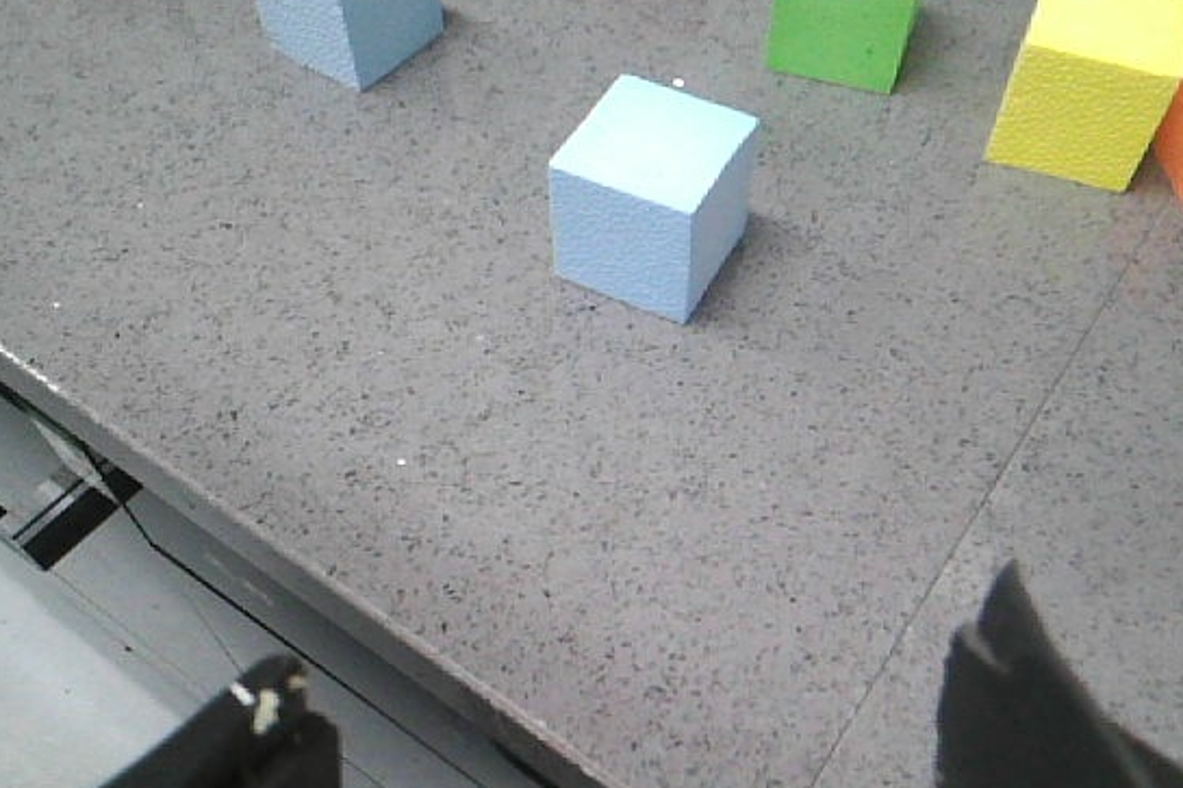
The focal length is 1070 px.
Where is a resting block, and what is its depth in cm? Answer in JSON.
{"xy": [650, 174], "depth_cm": 38.5}
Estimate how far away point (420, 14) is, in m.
0.513
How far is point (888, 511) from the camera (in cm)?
37.3
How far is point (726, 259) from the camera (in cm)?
44.1
